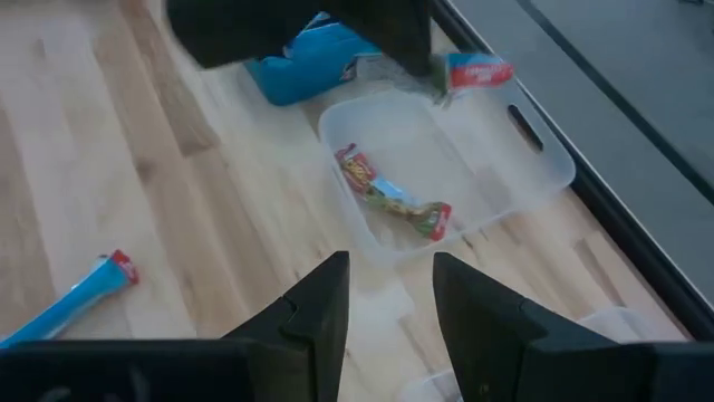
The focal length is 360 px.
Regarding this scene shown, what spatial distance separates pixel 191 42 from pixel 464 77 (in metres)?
0.14

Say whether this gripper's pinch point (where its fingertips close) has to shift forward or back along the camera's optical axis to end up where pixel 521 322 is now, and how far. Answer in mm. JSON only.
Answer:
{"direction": "back", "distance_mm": 45}

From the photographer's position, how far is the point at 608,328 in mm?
342

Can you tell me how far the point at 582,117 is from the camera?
1.68 meters

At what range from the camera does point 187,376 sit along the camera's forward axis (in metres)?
0.04

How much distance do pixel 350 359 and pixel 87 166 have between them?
0.31 metres

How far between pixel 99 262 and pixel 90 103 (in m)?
0.18

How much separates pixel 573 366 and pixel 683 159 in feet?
7.03

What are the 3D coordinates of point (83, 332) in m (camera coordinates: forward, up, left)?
(0.287, -0.103, 0.221)

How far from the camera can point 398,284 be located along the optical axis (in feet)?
1.10

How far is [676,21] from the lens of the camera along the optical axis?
2002mm

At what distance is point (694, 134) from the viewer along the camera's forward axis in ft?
5.52

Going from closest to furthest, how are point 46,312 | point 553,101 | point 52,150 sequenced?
point 46,312 < point 52,150 < point 553,101

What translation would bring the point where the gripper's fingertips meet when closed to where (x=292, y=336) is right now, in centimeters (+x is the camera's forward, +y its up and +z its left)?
(-5.0, -0.3, 2.1)

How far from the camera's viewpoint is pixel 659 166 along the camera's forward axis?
1607 millimetres

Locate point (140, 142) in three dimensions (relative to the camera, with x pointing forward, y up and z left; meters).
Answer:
(0.363, 0.061, 0.220)

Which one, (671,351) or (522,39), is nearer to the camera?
(671,351)

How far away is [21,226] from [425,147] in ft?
1.27

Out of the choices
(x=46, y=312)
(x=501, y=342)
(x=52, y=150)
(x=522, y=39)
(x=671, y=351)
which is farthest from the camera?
(x=522, y=39)

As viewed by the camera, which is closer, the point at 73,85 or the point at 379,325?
the point at 379,325

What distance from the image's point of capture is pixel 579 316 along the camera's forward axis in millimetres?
343

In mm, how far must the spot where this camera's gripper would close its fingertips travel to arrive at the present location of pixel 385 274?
234

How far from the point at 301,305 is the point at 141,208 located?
32.7 cm

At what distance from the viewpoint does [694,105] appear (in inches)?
69.43

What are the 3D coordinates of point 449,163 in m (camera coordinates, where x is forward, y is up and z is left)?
(0.396, 0.043, -0.099)

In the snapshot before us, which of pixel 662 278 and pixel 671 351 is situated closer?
pixel 671 351

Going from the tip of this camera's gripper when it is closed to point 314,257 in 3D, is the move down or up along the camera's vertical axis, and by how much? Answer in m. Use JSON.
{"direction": "down", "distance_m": 0.031}
